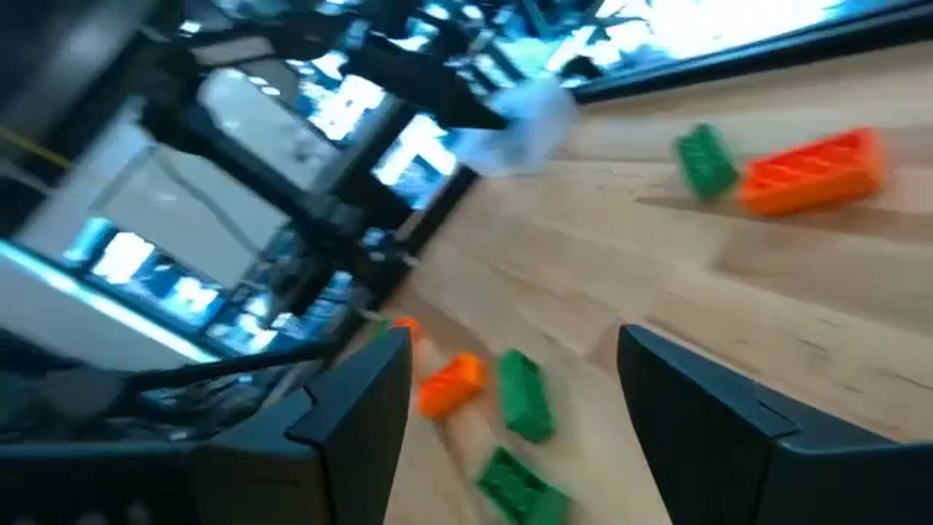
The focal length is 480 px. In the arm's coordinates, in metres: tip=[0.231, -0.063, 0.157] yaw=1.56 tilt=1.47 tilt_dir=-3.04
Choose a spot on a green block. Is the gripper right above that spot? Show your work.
Green block: pixel (707, 165)
Spot straight below the gripper: below the picture
Error right in the picture ≈ 0.084 m
Error up in the picture ≈ 0.244 m
Picture right, in the arm's axes = (cos(yaw), sin(yaw)) = (cos(1.56), sin(1.56)) = (0.011, 1.000)
Picture up, in the arm's axes = (-sin(yaw), cos(yaw)) = (-1.000, 0.011)
Move = error right * picture right + error up * picture up = 0.084 * (0.011, 1.000) + 0.244 * (-1.000, 0.011) = (-0.243, 0.087) m
New position = tip + move = (0.231, -0.063) + (-0.243, 0.087) = (-0.012, 0.024) m
Length of the move = sqrt((-0.243)^2 + 0.087^2) = 0.258 m
Lined up (within 0.02 m)? 0.258 >= 0.02, so no
